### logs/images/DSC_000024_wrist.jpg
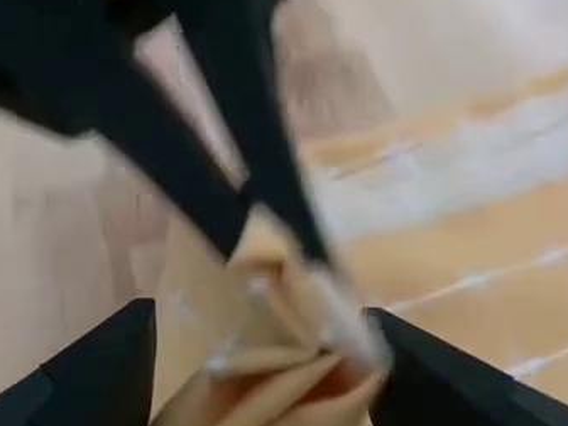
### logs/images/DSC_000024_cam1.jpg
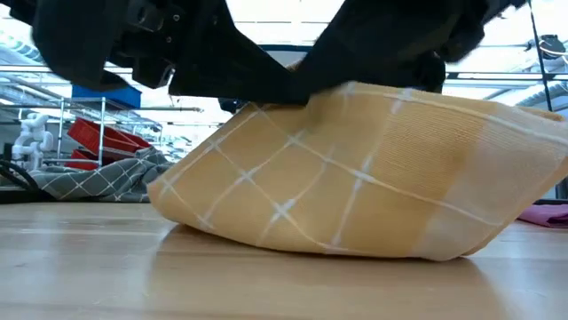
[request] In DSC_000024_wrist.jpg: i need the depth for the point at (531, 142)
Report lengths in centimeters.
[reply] approx. 25.2 centimeters
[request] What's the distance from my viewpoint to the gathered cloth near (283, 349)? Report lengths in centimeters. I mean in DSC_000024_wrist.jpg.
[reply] approx. 9.2 centimeters
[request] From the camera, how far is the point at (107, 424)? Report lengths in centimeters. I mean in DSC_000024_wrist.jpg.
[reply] approx. 6.6 centimeters
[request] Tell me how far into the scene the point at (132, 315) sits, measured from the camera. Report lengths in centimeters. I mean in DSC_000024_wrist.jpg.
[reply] approx. 9.2 centimeters
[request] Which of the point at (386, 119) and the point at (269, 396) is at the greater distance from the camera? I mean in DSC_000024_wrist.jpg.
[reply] the point at (386, 119)
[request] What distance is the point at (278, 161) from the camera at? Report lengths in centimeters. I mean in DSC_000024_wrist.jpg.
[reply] approx. 9.9 centimeters
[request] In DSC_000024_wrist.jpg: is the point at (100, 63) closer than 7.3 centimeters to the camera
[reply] no
